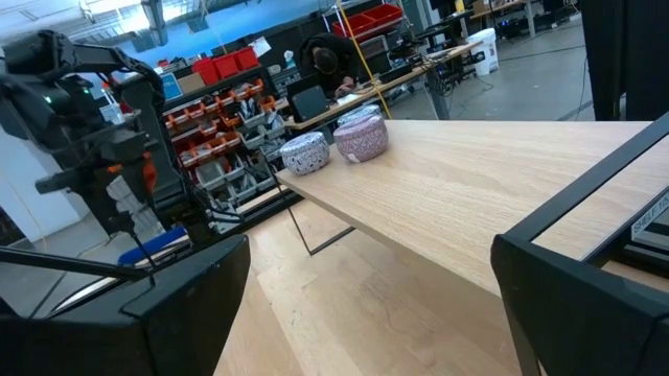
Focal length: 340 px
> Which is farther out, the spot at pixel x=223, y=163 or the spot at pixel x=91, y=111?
spot at pixel x=223, y=163
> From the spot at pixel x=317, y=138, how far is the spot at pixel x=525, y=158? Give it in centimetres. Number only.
24.2
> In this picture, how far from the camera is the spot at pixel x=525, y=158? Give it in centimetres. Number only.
25.8
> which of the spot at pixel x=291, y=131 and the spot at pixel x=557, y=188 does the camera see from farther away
spot at pixel x=291, y=131
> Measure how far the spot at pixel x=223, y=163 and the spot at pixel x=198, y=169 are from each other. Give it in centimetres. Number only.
17.5
